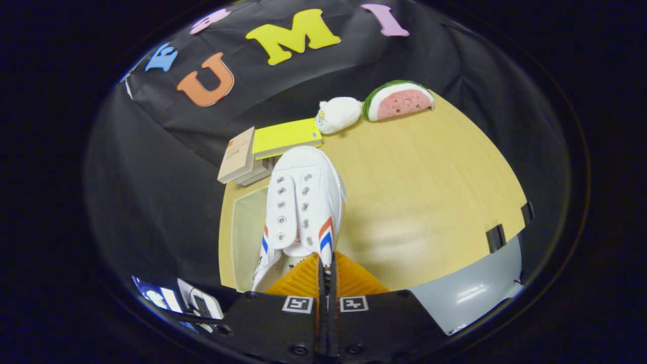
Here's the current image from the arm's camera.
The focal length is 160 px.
**Question:** What's the z-distance of the box at (245, 233) from the camera in centimeters? Just the number.
**Answer:** 36.6

**Question:** How far away does the table at (430, 192) sit from the point where this was shot in centimeters? Just the number.
**Answer:** 37.1

**Question:** Measured from the camera, is the point at (349, 168) farther than the point at (413, 231)?
**Answer:** Yes

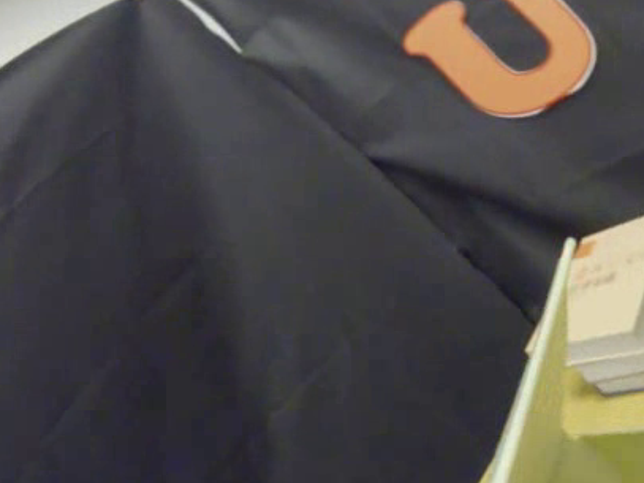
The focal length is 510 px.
**Question:** What's the z-distance of the point at (494, 333) from the camera in centimeters? Just the number.
**Answer:** 109.3

**Question:** How far away does the point at (420, 461) sit from the point where this was shot in centimeters? Just the number.
**Answer:** 96.7

**Question:** Measured from the camera, is the point at (337, 43) farther than the point at (521, 91)?
**Answer:** Yes

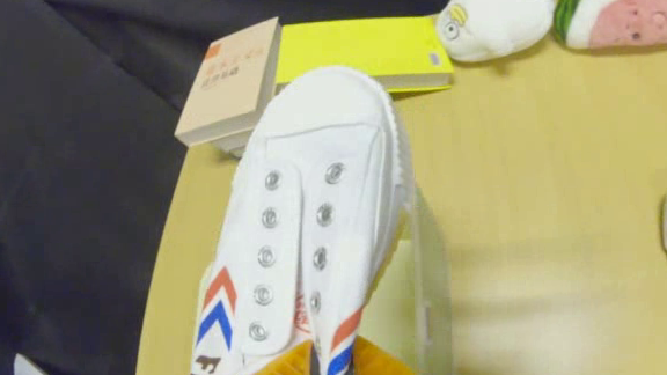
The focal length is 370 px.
**Question:** What's the z-distance of the point at (290, 271) from the camera in centimeters? Just the number.
**Answer:** 14.3

**Question:** How far away does the tan book at (233, 80) sit from the point where this was shot in centimeters? Just the number.
**Answer:** 56.9

**Question:** Measured from the camera, is the point at (125, 109) farther than the wood table at (565, 155)?
**Answer:** Yes

